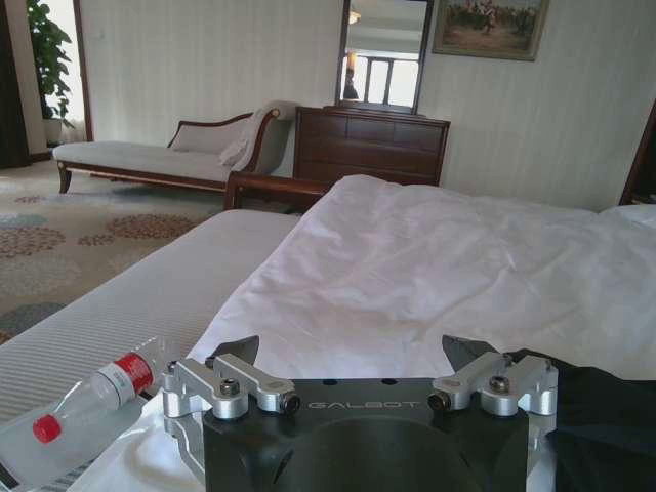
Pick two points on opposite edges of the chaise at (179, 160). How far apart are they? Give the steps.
True span: about 192.1 cm
Endpoints: (60, 185), (286, 138)
Span in pixels = sqrt((286 - 60)^2 + (185 - 138)^2) = 231 px
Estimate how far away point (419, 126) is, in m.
3.009
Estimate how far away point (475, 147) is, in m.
3.443
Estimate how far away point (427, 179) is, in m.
3.122
